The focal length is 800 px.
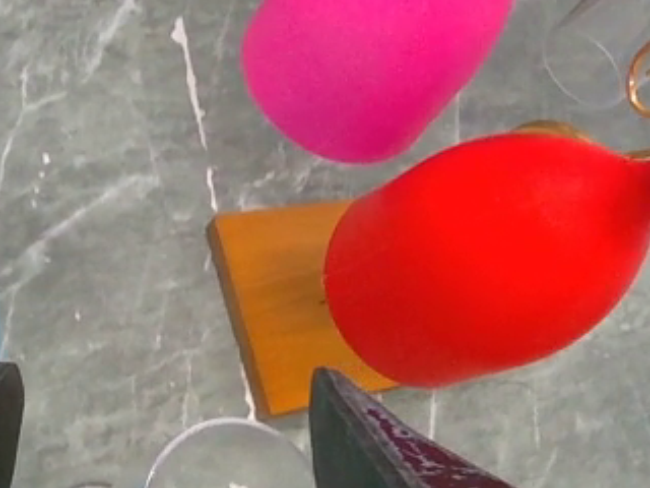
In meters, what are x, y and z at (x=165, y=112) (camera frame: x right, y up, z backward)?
(-0.101, 0.083, -0.499)

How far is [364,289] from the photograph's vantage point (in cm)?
28.0

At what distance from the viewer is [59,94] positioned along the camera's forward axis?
47.0cm

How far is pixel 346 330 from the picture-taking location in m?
0.298

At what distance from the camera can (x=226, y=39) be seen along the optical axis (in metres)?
0.544

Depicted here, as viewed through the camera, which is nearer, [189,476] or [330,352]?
[189,476]

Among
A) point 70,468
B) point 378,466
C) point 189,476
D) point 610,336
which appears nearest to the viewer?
point 378,466

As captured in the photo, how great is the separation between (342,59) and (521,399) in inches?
12.84

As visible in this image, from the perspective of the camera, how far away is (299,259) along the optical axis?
0.476 meters

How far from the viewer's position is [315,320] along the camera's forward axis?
1.523 ft

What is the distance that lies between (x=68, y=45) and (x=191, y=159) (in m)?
0.106

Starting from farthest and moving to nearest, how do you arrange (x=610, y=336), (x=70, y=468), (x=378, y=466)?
(x=610, y=336), (x=70, y=468), (x=378, y=466)

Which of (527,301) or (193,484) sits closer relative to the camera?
(193,484)

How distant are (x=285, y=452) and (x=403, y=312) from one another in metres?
0.071

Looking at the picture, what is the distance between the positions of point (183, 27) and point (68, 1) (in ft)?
0.255

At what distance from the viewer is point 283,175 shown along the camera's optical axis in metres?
0.519

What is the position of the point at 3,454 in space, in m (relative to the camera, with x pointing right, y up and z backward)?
(-0.056, -0.037, -0.130)

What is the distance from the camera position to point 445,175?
0.827 ft

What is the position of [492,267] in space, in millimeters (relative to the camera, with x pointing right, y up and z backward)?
(48, -7, -241)

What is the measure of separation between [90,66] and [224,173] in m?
0.108

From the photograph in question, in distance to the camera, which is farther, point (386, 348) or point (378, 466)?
point (386, 348)

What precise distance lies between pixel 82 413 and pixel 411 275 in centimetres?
22.4

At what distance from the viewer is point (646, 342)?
601 millimetres
